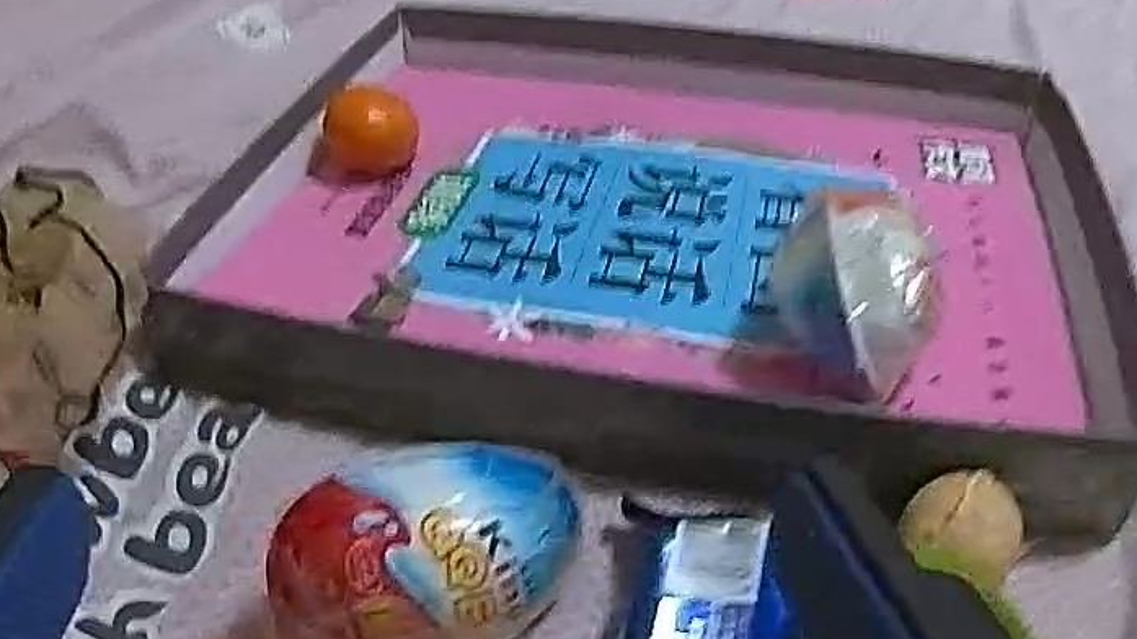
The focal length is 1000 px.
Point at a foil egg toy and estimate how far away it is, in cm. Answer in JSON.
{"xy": [423, 589], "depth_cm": 19.6}
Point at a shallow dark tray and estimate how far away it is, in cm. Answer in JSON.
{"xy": [610, 426], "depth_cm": 25.7}
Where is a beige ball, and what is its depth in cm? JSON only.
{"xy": [961, 517], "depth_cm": 20.8}
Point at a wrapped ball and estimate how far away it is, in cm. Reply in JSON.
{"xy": [855, 295], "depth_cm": 24.8}
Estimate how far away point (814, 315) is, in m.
0.257
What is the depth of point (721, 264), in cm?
33.0
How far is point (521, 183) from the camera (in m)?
0.385
